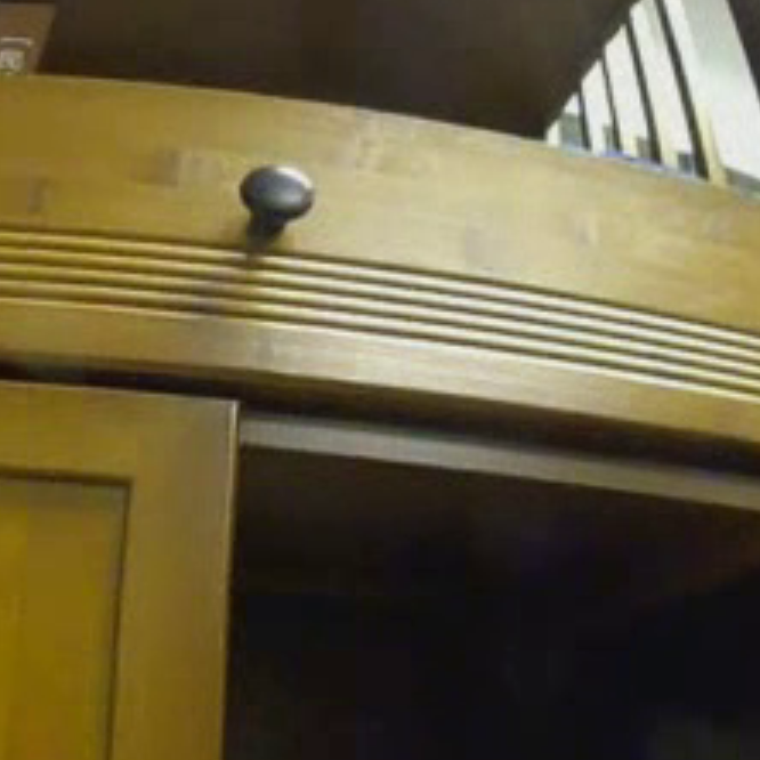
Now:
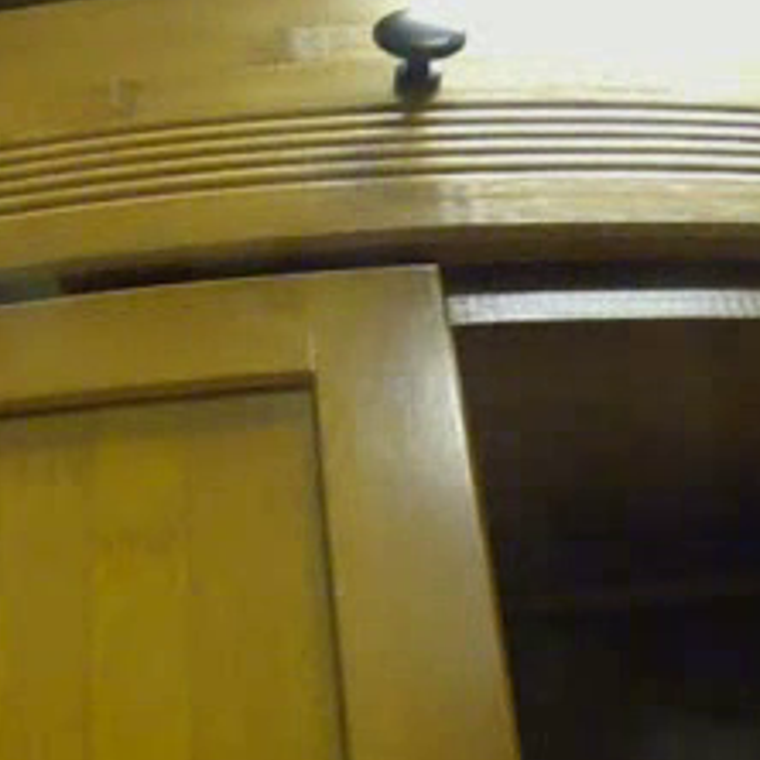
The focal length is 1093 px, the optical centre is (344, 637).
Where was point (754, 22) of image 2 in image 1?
[574, 196]
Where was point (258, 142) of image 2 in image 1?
[131, 262]
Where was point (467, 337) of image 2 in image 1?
[249, 458]
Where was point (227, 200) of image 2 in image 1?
[95, 315]
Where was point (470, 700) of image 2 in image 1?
[193, 733]
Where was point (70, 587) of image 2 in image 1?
out of view
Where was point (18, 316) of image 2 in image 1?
out of view
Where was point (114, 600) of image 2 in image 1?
out of view
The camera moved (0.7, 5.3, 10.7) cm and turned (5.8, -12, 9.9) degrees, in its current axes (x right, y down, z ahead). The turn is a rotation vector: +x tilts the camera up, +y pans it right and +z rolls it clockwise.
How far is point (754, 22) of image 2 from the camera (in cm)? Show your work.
Match in image 1: (574, 196)
Lens distortion: too large to triangulate
Depth by eye: about 30.3 cm
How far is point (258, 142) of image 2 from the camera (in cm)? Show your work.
Match in image 1: (131, 262)
Lens distortion: too large to triangulate
Depth by eye: about 27.8 cm
